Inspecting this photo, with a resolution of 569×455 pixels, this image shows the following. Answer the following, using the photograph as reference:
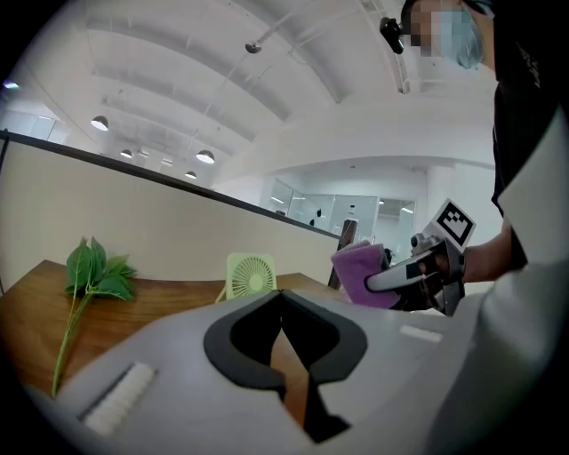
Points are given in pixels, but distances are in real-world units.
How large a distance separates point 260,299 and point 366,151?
224.7cm

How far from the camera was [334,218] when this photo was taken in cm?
391.8

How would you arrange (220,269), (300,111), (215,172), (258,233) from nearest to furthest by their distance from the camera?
(220,269) → (258,233) → (300,111) → (215,172)

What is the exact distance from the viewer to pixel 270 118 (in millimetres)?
3000

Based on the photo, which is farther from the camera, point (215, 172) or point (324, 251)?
point (215, 172)

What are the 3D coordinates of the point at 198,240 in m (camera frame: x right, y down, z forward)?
(-0.241, 0.043, 0.350)

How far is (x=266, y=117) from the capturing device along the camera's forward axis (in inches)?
117.45

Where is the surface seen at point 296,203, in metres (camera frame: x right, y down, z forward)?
(0.511, -0.820, 4.776)

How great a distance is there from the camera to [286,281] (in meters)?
0.562

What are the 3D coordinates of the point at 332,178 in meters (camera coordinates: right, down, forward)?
(1.484, -1.422, 3.744)

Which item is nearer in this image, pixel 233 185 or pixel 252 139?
pixel 252 139

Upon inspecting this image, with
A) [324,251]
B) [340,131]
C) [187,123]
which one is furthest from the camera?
[187,123]

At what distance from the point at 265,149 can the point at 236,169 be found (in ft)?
5.093

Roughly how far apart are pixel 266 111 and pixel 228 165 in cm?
291.6

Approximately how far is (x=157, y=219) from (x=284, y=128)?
375.0 cm

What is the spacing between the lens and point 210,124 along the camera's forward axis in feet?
10.339

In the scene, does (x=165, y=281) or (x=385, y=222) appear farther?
(x=385, y=222)

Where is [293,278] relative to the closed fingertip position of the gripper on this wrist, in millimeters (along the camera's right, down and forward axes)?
(47, 201, 507)

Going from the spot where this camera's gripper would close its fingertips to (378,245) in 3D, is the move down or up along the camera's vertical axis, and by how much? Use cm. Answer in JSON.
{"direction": "up", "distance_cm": 2.8}

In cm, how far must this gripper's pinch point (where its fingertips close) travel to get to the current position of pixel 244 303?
4.4

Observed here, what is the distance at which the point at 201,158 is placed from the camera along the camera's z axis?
313.2cm

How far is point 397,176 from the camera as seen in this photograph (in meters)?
2.702

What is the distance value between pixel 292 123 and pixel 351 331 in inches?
150.25

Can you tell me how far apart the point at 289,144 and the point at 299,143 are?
0.304 m

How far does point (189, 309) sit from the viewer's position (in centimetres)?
22.8

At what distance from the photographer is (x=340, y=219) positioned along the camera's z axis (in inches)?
149.15

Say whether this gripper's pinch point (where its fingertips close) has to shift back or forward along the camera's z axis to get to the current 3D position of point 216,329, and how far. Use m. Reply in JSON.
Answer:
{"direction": "back", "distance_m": 0.058}
